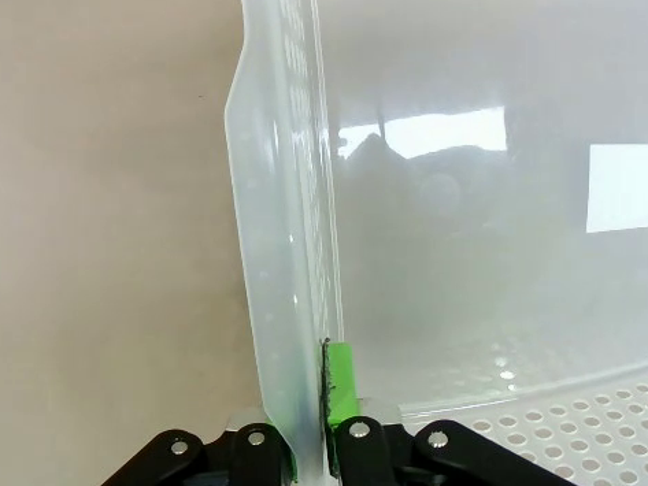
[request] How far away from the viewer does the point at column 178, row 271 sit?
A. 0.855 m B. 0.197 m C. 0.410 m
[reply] B.
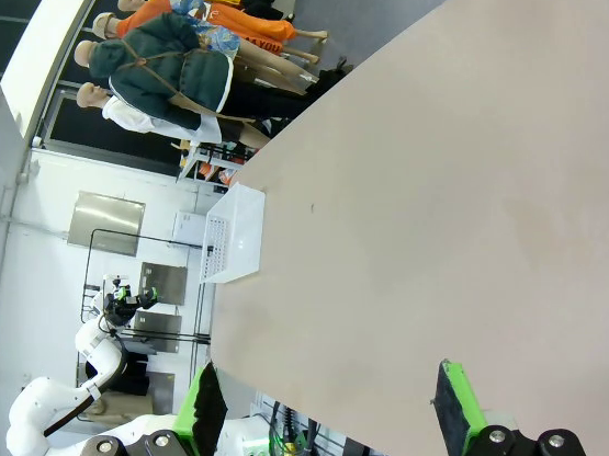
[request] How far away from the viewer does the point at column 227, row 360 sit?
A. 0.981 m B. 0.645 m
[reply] A.
